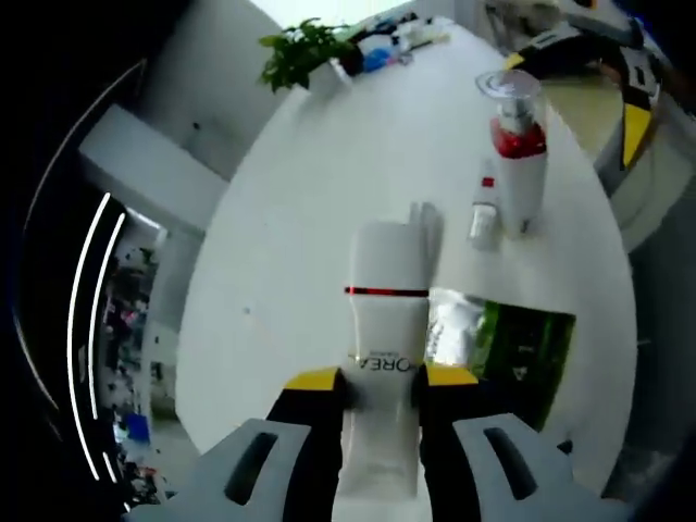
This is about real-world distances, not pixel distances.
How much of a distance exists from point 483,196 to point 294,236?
0.324 meters

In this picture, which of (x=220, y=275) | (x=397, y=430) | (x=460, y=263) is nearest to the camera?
(x=397, y=430)

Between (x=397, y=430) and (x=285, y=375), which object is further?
(x=285, y=375)

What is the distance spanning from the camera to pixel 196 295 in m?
0.634

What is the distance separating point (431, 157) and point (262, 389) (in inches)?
17.91

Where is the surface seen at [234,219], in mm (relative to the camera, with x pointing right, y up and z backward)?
(-443, 159, -642)

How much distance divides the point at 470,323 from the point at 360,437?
5.96 inches

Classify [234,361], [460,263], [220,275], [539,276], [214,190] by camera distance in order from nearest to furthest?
1. [539,276]
2. [460,263]
3. [234,361]
4. [220,275]
5. [214,190]

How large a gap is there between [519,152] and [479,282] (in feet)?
0.454

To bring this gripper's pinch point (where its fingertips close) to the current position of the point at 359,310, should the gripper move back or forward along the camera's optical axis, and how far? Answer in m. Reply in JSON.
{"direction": "back", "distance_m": 0.020}

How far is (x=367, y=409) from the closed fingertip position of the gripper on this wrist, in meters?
0.032

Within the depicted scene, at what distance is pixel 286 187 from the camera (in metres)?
0.507

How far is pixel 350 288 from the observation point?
0.353ft

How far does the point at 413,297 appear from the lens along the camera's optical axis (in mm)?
105

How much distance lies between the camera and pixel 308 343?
0.988ft

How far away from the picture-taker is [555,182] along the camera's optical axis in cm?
19.9

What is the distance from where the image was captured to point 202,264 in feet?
2.258

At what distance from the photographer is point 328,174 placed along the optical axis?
0.429 m

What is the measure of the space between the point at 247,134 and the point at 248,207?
2.252 meters

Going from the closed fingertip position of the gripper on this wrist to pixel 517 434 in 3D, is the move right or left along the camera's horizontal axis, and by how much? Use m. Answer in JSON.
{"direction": "right", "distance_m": 0.047}

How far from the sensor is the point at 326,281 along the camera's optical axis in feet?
1.063

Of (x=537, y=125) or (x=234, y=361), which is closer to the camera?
(x=537, y=125)

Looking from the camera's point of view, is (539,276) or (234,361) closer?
(539,276)

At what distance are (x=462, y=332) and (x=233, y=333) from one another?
443 mm

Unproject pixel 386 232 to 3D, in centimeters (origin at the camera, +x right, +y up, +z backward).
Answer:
(0.7, 1.7, -10.9)

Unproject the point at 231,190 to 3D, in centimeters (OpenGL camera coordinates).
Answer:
(-59.7, 33.0, -81.4)

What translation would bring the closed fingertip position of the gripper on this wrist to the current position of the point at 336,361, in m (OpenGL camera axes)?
(-0.041, -0.064, -0.143)
